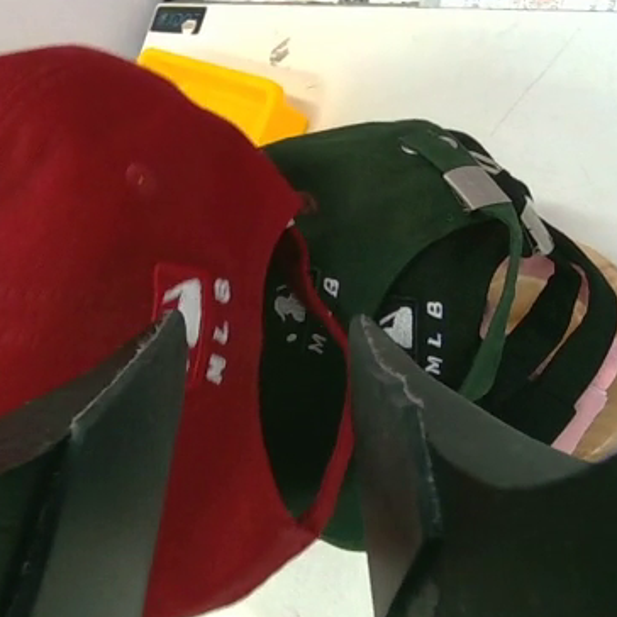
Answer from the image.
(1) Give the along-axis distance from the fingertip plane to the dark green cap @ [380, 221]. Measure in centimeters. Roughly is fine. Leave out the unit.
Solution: 8
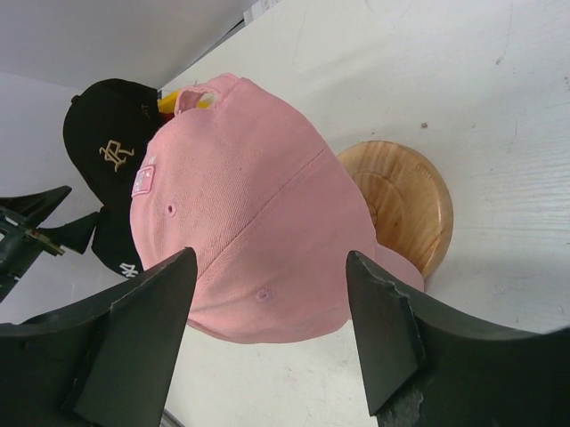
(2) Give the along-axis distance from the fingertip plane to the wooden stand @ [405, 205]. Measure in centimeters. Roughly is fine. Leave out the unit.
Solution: 13
